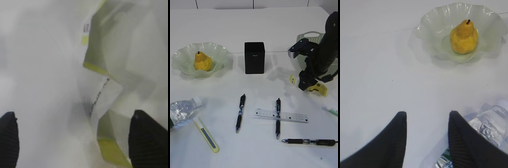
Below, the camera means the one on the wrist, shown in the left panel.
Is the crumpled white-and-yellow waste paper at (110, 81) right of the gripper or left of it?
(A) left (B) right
B

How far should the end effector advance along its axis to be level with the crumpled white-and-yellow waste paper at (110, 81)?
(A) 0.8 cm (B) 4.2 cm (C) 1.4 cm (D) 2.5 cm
B

